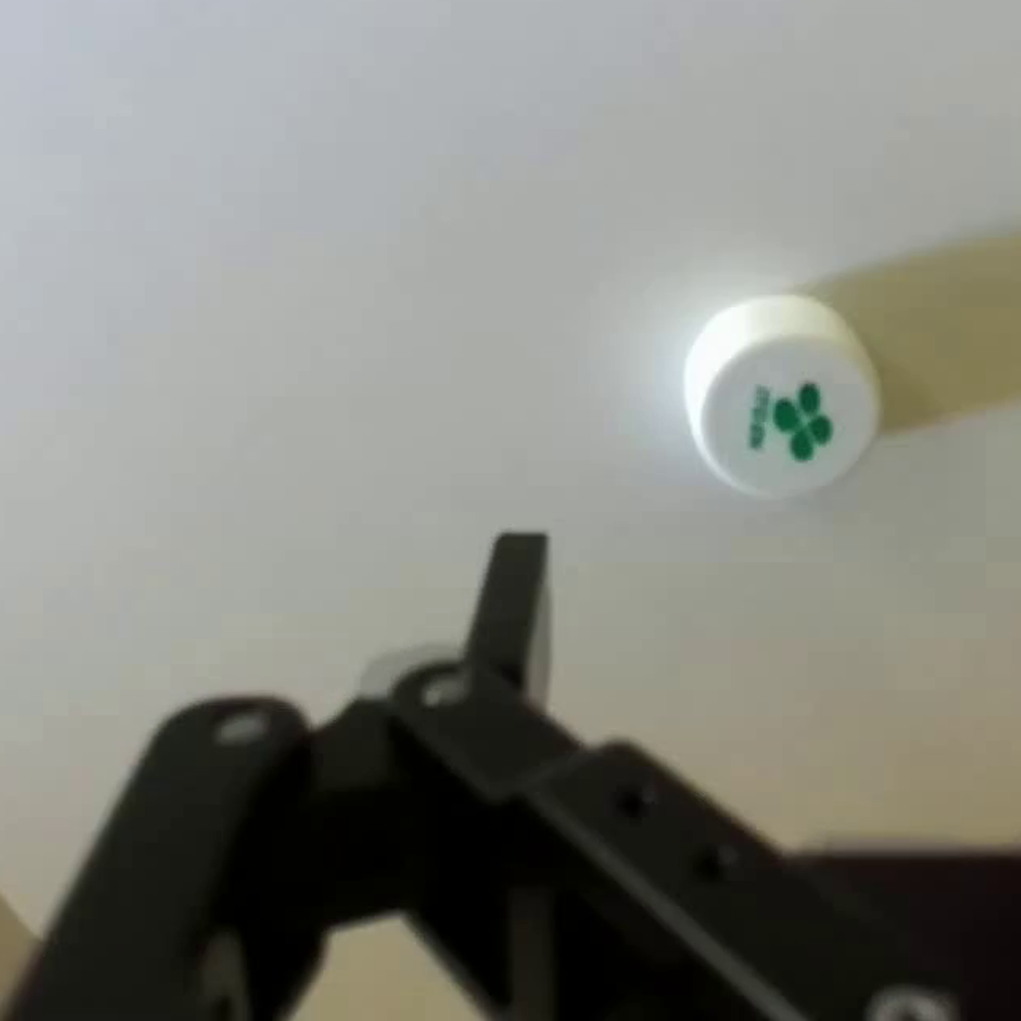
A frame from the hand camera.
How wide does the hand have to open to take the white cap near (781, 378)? 1.2 in or so.
